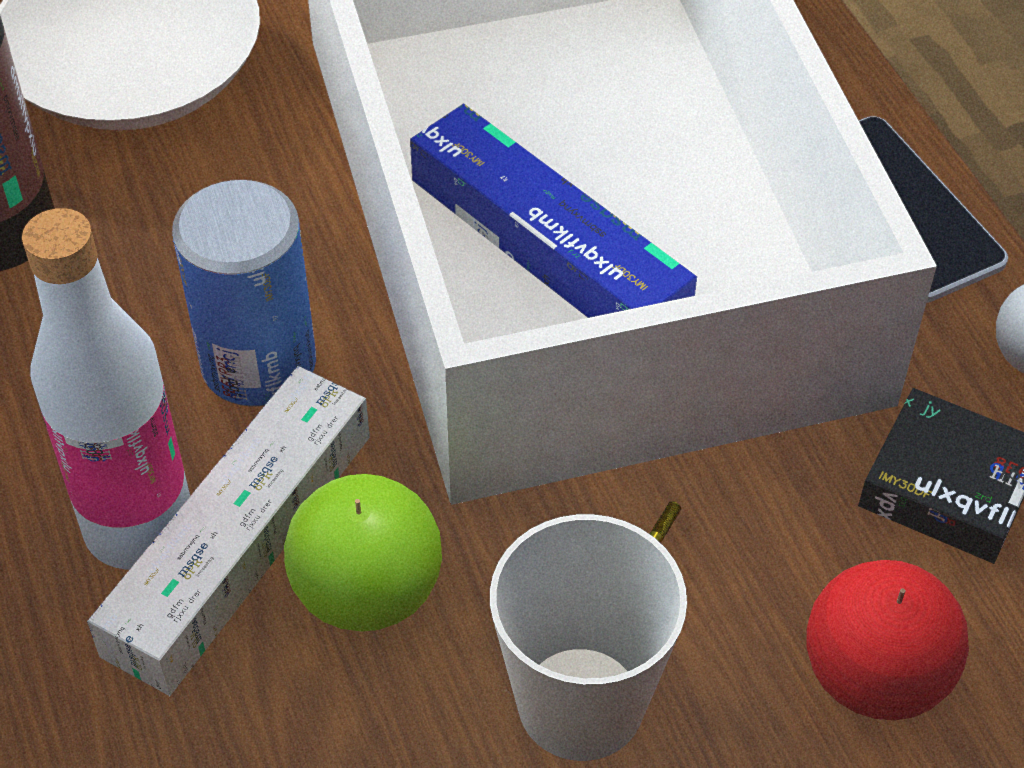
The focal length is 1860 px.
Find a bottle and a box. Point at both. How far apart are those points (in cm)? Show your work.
Bottle: at (100, 396), depth: about 87.2 cm
Box: at (228, 531), depth: about 95.5 cm
Gap in the image plane: about 8.4 cm
Depth gap = 95.5 - 87.2 = 8.3 cm
Distance = sqrt(gap in the image plane^2 + depth gap^2) = sqrt(8.4^2 + 8.3^2) = 11.8 cm
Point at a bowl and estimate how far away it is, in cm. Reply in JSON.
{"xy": [127, 56], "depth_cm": 122.0}
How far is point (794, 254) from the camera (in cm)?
111.8
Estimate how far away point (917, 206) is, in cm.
113.5
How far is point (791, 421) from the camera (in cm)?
103.6
